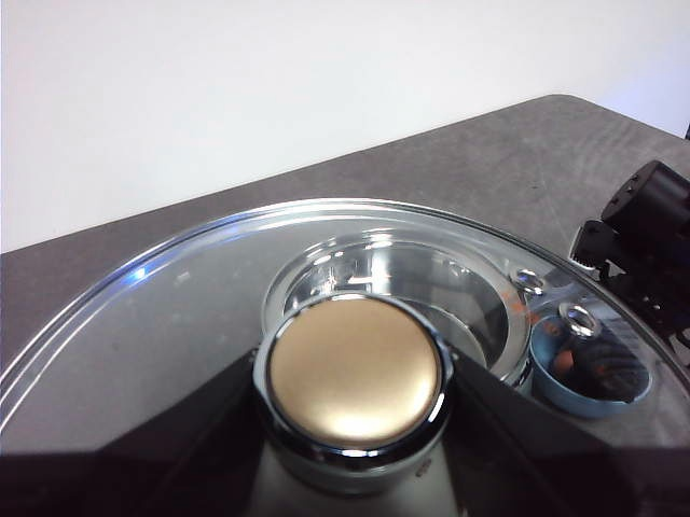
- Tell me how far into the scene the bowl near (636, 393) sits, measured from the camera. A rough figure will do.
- It's about 0.19m away.
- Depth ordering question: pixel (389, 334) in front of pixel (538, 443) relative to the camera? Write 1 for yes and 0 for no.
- 0
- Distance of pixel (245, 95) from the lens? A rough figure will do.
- I'd say 0.79m.
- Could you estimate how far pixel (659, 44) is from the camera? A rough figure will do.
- 1.22m, roughly.
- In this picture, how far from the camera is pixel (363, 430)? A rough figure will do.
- Around 0.09m.
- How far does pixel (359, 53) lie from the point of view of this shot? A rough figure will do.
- 0.84m.
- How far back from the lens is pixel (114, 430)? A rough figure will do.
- 0.16m.
